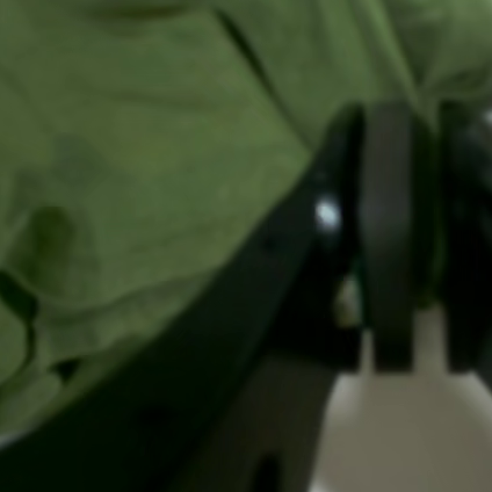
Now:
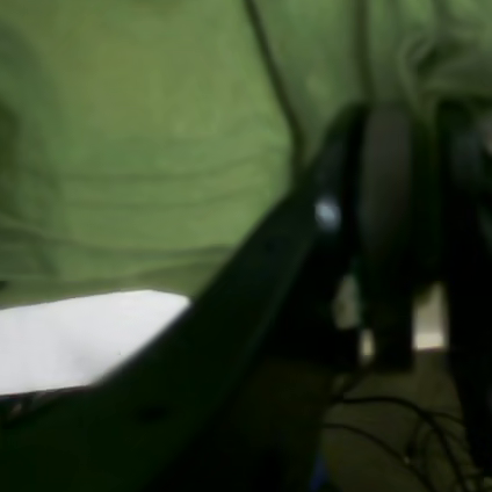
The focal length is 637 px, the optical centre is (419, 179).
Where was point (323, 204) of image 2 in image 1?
on the gripper
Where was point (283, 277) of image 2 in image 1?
on the gripper
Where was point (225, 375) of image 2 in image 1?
on the gripper
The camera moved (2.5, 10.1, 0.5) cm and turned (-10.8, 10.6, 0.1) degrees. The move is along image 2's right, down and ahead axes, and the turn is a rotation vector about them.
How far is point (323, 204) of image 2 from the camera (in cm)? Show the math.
Same point in image 1: it moves with the camera, so can't triangulate
Depth by eye: about 9.1 cm
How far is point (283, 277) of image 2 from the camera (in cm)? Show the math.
Same point in image 1: it moves with the camera, so can't triangulate
Depth by eye: about 7.7 cm
